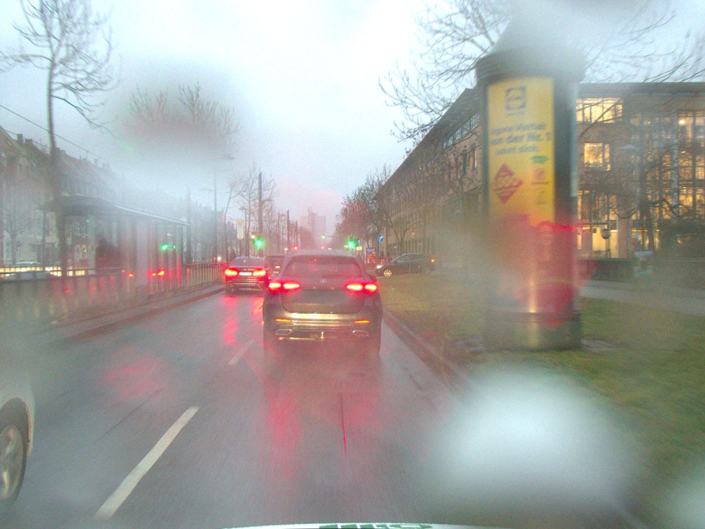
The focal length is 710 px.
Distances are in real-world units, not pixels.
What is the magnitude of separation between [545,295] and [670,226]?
104 ft

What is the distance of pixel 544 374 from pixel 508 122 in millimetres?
4226

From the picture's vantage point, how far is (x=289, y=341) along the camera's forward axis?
1023 cm

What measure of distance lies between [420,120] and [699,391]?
1427 cm

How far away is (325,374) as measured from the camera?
10075 mm

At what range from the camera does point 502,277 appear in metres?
11.1

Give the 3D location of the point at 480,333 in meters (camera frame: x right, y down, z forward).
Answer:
(2.28, 1.16, 12.77)

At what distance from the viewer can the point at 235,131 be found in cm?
3035

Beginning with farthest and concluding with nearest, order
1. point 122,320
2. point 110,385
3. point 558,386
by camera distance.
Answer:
point 122,320, point 110,385, point 558,386

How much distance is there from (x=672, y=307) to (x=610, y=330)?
12.9 ft

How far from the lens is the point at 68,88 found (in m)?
15.6

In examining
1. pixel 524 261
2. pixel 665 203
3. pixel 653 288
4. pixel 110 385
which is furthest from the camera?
pixel 665 203

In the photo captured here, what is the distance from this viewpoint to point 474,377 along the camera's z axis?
27.6 feet

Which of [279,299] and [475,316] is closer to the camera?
[279,299]

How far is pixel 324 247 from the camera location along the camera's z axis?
10439mm

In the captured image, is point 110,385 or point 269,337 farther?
point 269,337

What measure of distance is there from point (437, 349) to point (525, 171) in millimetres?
2896

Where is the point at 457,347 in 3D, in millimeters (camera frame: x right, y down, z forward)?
(1622, 1221, 11025)

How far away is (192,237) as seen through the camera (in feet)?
99.2

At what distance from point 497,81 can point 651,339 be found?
4.42 metres

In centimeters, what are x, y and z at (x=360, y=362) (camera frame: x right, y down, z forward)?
(11, 134, 1023)

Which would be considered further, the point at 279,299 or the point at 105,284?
the point at 105,284

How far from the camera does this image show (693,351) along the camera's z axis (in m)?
9.82
